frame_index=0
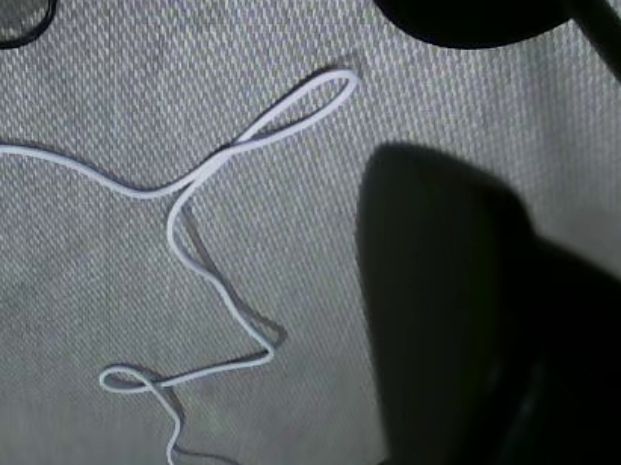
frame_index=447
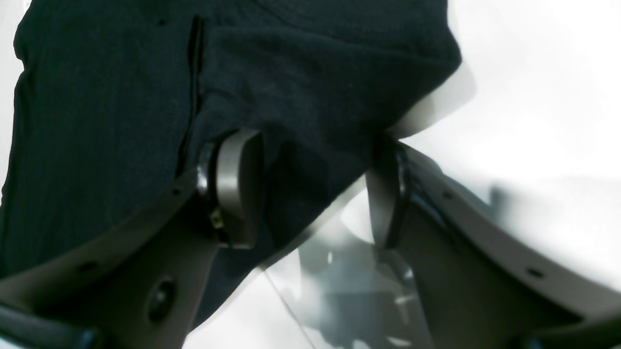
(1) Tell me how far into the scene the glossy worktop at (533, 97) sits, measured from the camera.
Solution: 0.121 meters
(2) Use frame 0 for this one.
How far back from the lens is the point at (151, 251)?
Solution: 0.841 meters
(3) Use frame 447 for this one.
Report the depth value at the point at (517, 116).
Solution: 0.122 meters
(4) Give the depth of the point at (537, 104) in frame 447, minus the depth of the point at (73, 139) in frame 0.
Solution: -0.603 meters
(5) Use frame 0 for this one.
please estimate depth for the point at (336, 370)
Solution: 1.053 meters
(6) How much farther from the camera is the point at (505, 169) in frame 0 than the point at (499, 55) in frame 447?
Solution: 0.730 meters
